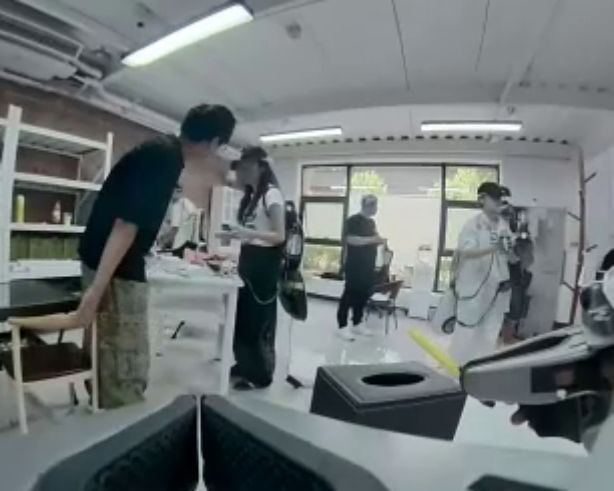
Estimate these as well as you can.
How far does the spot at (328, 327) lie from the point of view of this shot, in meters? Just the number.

3.8

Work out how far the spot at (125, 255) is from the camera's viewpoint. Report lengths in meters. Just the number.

1.0

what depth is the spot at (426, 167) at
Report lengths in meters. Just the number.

5.3

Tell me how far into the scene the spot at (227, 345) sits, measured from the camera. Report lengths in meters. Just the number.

1.7

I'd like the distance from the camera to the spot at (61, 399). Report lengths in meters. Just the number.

1.2

